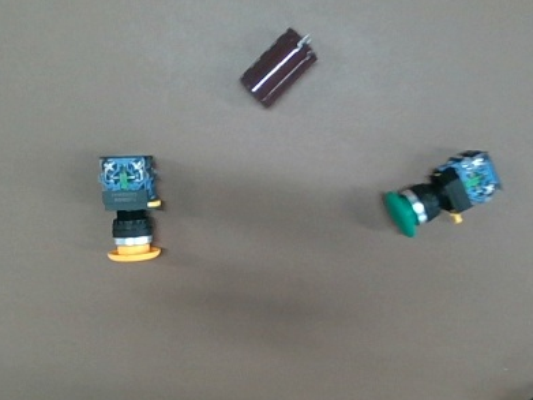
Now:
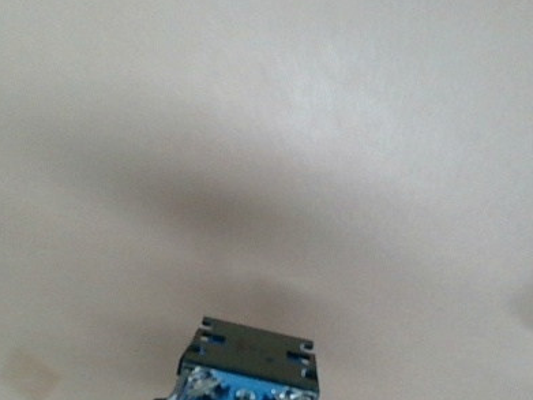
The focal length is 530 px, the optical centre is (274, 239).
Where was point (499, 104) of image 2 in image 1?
out of view
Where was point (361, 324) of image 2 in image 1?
[110, 125]
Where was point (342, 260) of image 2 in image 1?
[83, 82]
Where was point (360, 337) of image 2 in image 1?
[113, 135]
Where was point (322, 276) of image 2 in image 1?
[73, 97]
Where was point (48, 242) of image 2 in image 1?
out of view
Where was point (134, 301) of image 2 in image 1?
out of view
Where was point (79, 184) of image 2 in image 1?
out of view
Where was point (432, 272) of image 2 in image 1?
[147, 76]
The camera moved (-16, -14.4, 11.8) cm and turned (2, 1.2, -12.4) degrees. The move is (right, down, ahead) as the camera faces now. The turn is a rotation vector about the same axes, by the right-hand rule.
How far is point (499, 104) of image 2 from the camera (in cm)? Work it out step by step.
Same point in image 1: out of view, so can't triangulate
Depth ≈ 26.1 cm
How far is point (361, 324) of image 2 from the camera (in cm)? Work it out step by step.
Same point in image 1: (110, 125)
Lens distortion: small
Without the rotation = (110, 125) rotated by (-2, -1.2, 12.4) degrees = (126, 110)
Disparity in x = 126 − 361 = -235 px
Pixels from centre = 126 − 274 = -148 px
Depth = (focal length × move right − pixels from centre × move ahead) / disparity = (530 × (-16) − (-148) × 11.8) / (-235) = (-8480 − (-1746.4)) / (-235) = -6733.6 / (-235) = 28.7 cm
